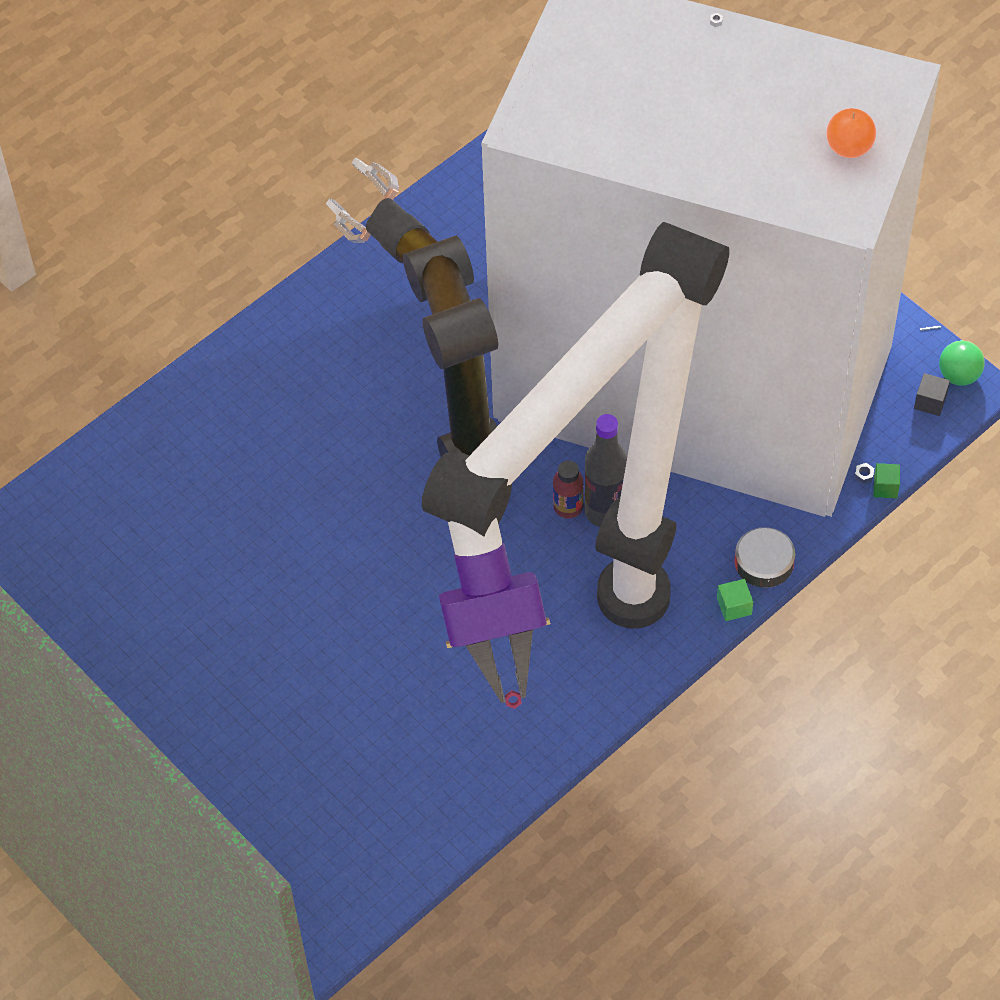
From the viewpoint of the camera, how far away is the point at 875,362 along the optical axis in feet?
12.892

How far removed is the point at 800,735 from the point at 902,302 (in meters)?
0.970

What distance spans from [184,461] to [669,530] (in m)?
0.769

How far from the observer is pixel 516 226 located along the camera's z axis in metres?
3.644

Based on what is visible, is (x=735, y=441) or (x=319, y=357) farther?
(x=319, y=357)

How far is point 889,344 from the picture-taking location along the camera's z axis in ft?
13.368

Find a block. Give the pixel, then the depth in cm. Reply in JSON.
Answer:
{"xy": [886, 480], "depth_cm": 395.2}

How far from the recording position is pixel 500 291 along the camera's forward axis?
12.413ft

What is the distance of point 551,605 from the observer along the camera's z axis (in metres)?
3.900

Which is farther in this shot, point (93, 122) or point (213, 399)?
point (93, 122)

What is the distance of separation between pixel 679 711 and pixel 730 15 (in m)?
1.585

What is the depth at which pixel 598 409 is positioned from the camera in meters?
3.944

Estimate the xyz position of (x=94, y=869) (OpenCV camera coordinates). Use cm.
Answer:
(-61.2, 55.8, 412.8)

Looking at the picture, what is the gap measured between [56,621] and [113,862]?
1.194 feet

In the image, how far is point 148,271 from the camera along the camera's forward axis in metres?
5.381

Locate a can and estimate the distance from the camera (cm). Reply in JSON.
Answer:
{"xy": [764, 557], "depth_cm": 389.3}

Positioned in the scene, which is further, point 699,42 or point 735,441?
point 735,441

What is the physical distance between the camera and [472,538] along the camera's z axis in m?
3.383

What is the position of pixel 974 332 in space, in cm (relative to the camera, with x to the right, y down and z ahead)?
(91.3, -32.2, 526.1)
